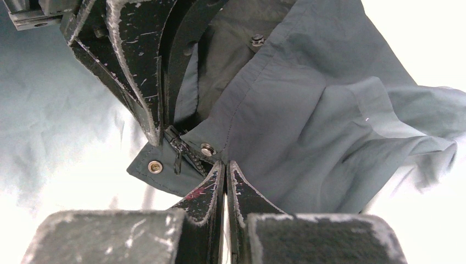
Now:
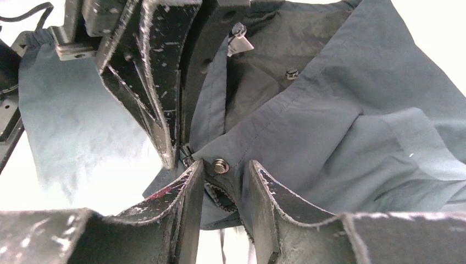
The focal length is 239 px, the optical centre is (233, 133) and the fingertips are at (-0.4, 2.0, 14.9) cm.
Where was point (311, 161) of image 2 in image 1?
[288, 132]
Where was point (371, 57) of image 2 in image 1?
[329, 26]
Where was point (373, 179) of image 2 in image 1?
[341, 143]
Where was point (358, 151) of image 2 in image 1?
[326, 119]
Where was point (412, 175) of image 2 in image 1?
[369, 136]
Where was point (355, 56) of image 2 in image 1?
[316, 25]
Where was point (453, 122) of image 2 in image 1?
[402, 88]
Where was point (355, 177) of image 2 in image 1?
[325, 143]
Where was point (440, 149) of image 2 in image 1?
[388, 113]
